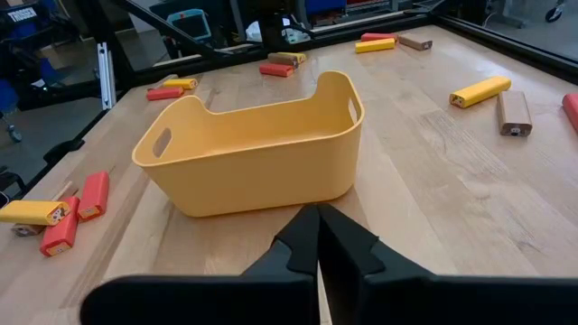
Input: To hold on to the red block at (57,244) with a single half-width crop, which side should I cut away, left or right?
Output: Right.
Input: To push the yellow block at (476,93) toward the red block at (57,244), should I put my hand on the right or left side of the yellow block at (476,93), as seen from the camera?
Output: Right.
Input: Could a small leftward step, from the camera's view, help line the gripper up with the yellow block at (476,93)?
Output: No.
